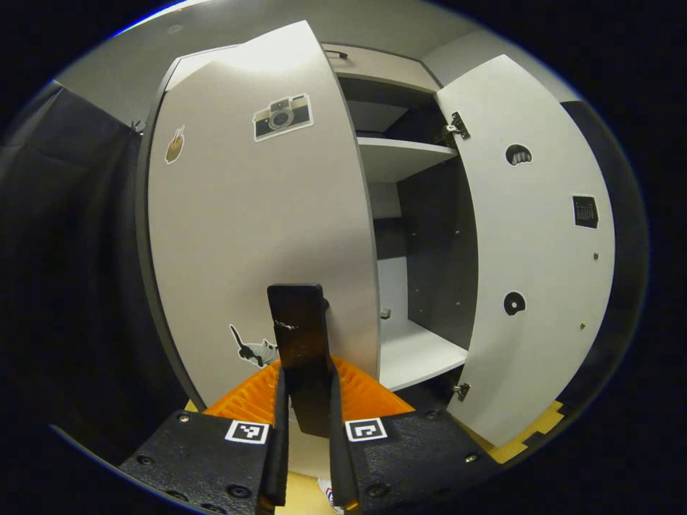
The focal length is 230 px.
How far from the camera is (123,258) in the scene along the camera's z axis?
493 millimetres

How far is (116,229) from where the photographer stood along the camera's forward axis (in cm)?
46.4

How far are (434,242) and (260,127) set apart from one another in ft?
1.424

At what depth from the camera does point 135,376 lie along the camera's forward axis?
0.412 meters

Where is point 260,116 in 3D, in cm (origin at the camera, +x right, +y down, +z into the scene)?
(-5.2, -11.2, 12.2)

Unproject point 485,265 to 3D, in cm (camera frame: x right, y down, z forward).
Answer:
(24.2, 1.3, 33.2)

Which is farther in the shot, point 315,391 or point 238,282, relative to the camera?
point 238,282

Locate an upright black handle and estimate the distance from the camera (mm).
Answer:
(296, 322), 98 mm

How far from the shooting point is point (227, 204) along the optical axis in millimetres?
134

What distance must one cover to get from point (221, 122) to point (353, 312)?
0.598 feet

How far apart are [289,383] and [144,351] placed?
2.680 feet

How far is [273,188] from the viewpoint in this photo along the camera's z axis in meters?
0.126

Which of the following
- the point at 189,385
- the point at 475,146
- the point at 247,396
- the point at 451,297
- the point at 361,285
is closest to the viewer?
the point at 247,396

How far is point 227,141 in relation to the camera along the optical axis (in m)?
0.129

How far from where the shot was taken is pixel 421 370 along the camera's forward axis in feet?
1.222

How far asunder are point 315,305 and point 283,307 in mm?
15

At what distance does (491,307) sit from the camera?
1.051 feet

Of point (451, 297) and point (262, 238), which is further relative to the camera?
point (451, 297)
